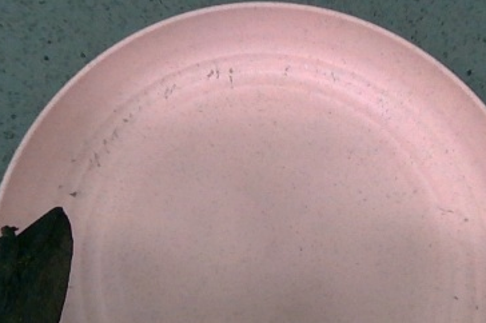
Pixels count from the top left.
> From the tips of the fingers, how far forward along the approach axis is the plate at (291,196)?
around 11.5 centimetres
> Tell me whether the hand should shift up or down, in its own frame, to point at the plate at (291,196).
down
